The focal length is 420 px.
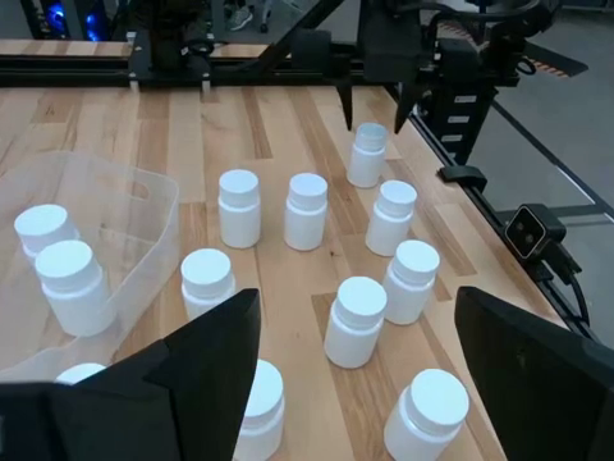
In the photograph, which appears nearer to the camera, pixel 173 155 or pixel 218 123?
pixel 173 155

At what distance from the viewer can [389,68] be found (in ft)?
1.21

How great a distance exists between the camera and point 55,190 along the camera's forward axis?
1.522 ft

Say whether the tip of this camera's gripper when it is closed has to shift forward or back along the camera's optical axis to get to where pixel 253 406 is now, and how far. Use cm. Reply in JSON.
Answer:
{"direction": "forward", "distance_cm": 12.2}

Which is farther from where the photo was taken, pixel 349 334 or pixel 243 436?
pixel 349 334

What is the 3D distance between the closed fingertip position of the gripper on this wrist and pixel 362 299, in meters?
0.19

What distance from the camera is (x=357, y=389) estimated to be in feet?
1.04

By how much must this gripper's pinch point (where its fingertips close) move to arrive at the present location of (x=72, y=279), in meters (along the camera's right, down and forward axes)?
(-0.171, 0.013, 0.173)

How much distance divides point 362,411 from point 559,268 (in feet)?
0.81

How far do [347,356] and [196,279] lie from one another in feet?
0.42

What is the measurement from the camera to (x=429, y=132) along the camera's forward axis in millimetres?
632

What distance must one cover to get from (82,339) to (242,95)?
48.4 centimetres

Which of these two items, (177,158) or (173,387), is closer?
(173,387)

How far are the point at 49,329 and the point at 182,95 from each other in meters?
0.43

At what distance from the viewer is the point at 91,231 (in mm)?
421

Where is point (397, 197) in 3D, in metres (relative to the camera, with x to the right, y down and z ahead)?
(0.085, -0.031, 0.386)

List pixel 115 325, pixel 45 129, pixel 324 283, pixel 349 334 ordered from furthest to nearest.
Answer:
pixel 45 129 > pixel 324 283 > pixel 115 325 > pixel 349 334

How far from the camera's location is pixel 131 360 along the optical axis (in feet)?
0.22

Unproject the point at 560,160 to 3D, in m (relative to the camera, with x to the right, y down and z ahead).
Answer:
(1.461, -0.401, 2.309)

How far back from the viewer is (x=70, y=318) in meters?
0.29

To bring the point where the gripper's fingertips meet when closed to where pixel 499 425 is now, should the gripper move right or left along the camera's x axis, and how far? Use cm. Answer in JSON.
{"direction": "right", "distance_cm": 2.5}

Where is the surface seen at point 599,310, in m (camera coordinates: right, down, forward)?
(1.118, 0.306, 1.518)

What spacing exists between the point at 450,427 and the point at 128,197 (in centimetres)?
35.5

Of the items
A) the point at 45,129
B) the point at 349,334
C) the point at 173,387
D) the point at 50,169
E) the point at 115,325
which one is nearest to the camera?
the point at 173,387

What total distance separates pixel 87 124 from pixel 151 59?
16.4 centimetres

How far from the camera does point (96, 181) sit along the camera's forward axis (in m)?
0.44

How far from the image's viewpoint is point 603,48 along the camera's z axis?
13.073ft
